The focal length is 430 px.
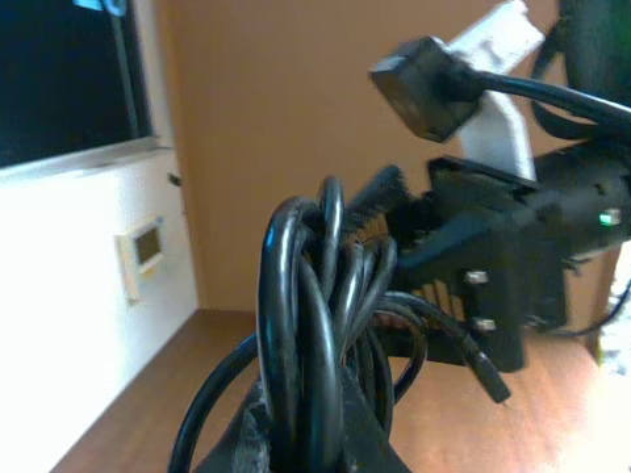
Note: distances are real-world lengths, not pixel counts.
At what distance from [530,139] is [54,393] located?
84.4 centimetres

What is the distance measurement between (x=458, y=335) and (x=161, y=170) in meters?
0.78

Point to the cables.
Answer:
(314,304)

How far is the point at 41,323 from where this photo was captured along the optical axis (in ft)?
1.82

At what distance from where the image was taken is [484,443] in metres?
0.59

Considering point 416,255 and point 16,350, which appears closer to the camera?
point 416,255

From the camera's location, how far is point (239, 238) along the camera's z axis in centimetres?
92.8

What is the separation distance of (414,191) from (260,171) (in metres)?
0.31

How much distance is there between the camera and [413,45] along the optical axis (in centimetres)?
18.8

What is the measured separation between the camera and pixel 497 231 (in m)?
0.16

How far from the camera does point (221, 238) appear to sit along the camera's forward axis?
0.94 metres

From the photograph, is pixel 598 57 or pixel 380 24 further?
pixel 380 24

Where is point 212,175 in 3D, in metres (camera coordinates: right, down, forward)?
(-0.217, -0.128, 0.896)

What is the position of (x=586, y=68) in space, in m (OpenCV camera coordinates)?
(0.126, -0.078, 0.196)

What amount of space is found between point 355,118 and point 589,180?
63.0 cm

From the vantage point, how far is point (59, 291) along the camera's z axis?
58.6cm

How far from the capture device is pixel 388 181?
0.830 ft

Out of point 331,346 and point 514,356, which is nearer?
point 331,346
